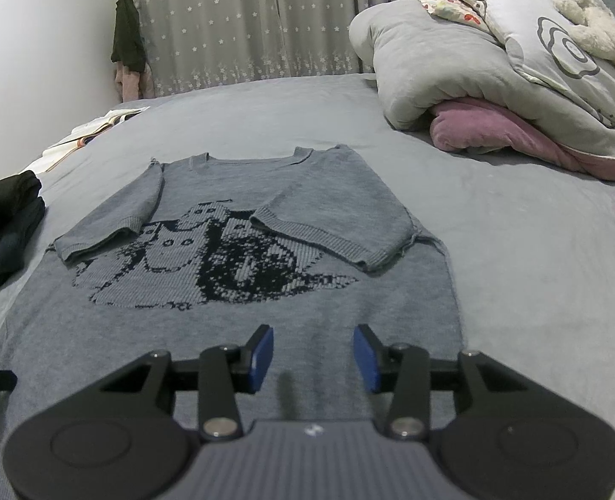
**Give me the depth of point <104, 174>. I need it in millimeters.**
I'd estimate 546 millimeters.

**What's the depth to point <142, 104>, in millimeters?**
About 1318 millimeters.

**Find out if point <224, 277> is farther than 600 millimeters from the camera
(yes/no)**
no

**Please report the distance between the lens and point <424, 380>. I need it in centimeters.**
Close to 7 centimeters.

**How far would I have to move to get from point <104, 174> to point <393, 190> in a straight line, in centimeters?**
roughly 56 centimeters

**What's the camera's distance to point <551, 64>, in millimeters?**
Somewhere near 324 millimeters.

